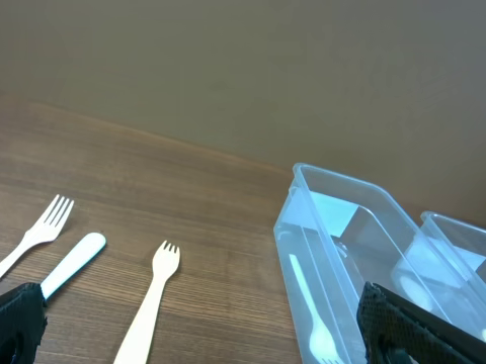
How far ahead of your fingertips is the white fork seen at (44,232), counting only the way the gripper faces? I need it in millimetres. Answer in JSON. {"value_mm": 203}
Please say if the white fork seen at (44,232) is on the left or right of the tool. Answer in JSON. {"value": "left"}
